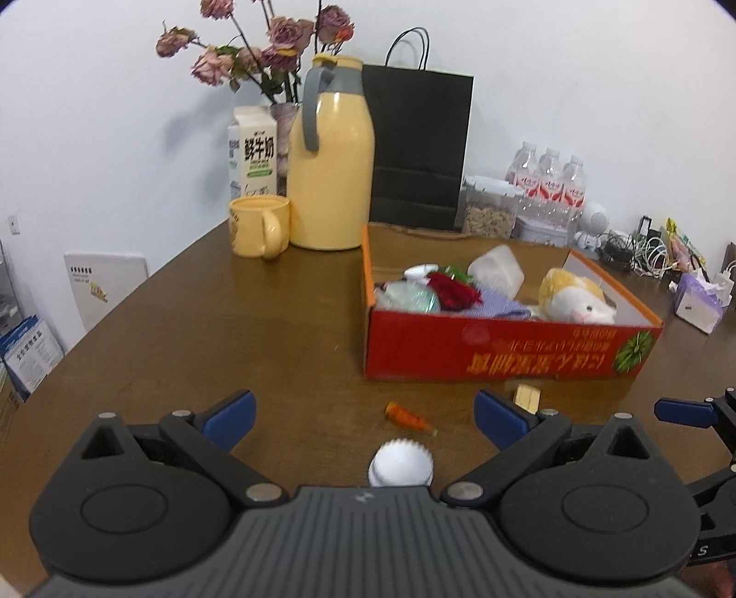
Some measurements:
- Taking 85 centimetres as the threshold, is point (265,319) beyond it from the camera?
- no
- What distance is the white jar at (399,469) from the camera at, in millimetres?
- roughly 194 millimetres
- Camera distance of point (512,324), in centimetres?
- roughly 25.6 centimetres
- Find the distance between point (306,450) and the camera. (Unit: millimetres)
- roughly 221 millimetres
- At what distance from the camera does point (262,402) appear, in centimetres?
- roughly 25.5 centimetres
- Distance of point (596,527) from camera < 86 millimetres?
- yes
